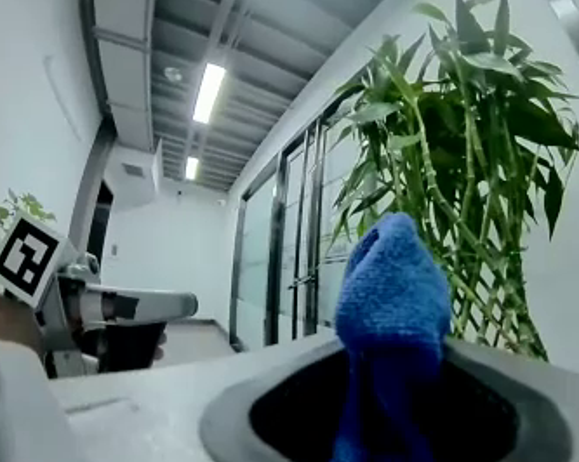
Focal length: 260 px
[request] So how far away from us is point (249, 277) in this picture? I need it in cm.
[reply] around 402 centimeters
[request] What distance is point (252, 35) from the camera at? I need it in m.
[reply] around 2.39 meters
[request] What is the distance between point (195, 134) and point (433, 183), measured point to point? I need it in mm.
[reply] around 4711 millimeters
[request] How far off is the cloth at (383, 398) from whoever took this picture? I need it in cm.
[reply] around 7 centimeters
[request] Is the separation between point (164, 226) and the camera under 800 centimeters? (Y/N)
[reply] Y
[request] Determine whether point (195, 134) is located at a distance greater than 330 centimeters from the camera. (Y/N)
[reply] Y
